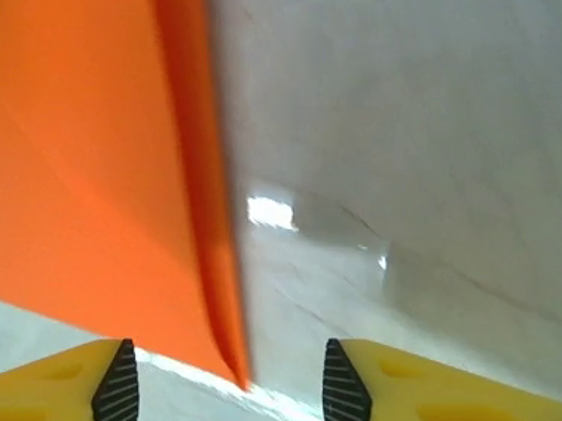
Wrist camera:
Prompt: Distance and direction, both horizontal and vertical, from the gripper's aim to the orange sheet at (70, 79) (centimeters)?
Response: 3.4 cm left, then 3.0 cm up

Prompt: Depth to the orange sheet, please. Answer in centimeters.
Response: around 12.5 cm

